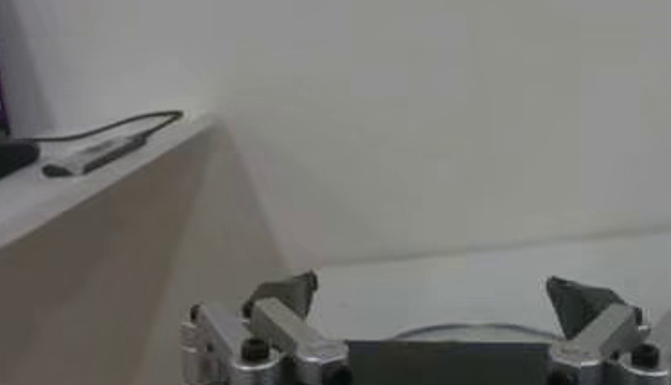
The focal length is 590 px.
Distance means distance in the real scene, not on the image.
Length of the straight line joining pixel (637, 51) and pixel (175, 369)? Around 68.8 cm.
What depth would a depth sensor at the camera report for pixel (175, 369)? About 82.8 cm.
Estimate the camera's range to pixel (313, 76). 64.9 cm, roughly.
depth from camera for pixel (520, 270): The depth is 60.1 cm.
